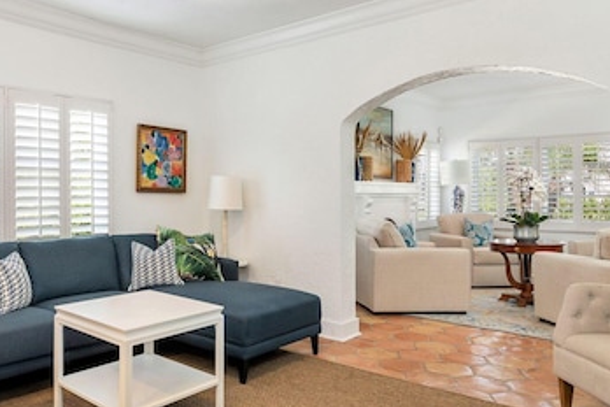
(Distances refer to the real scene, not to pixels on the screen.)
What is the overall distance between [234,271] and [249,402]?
60.9 inches

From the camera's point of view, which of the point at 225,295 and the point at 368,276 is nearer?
the point at 225,295

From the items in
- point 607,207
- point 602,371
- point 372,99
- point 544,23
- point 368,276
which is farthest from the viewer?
point 607,207

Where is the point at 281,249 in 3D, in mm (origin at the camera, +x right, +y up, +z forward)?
(-242, -426, 4781)

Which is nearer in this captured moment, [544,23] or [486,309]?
[544,23]

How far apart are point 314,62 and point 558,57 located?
1822 millimetres

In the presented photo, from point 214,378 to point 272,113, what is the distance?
2.69 meters

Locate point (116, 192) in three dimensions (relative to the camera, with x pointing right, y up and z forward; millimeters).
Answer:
(-1694, 101, 4408)

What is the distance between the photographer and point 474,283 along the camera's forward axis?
273 inches

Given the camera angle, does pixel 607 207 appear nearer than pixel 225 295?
No

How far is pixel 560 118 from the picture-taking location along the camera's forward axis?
8.10 meters

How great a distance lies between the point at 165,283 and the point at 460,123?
249 inches

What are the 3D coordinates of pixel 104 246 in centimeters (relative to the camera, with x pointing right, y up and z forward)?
(-162, -35, 395)

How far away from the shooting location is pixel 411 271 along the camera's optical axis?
5399mm

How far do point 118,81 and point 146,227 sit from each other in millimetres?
1367

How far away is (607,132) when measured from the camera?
7.70 metres

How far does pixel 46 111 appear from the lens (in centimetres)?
383

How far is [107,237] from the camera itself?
4044 mm

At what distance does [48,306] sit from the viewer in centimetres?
327

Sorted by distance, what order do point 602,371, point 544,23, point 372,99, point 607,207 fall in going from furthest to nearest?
point 607,207
point 372,99
point 544,23
point 602,371

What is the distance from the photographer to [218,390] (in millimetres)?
2796

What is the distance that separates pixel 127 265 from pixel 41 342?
1.19m

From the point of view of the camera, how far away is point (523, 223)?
5.82 m
